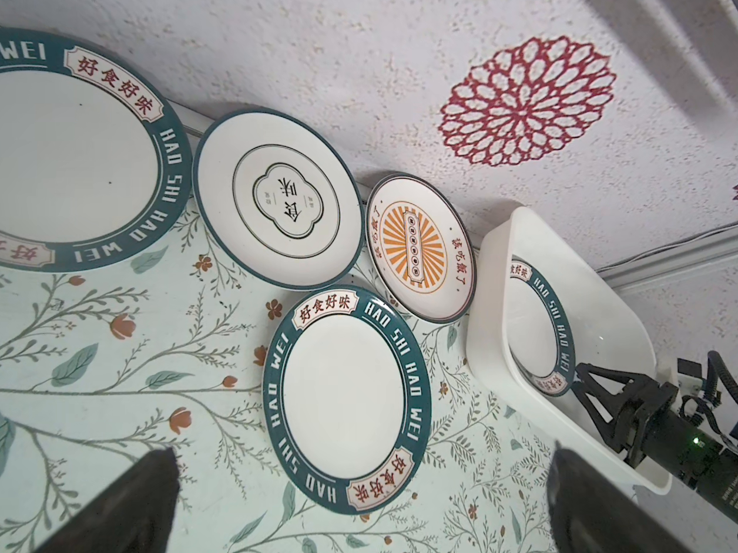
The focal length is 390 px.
**The spot at pixel 5,376 is how far from the camera?**
0.237 m.

**The spot at pixel 130,552 is how far from the camera?**
0.079 m.

**Judging by depth only, is the spot at pixel 599,61 nearer to the viewer than the spot at pixel 452,460? Yes or no?**
Yes.

**In this picture, how far from the camera is the spot at pixel 62,216?**
0.275 m.

**What distance is there between the spot at pixel 599,61 and the spot at pixel 62,216?**
0.462 m.

**I'd like to know the distance between the spot at pixel 5,376 and the spot at pixel 452,460.**
0.383 m.

**Work out whether the spot at pixel 108,240 or the spot at pixel 570,533 is the more distant one.**
The spot at pixel 108,240.

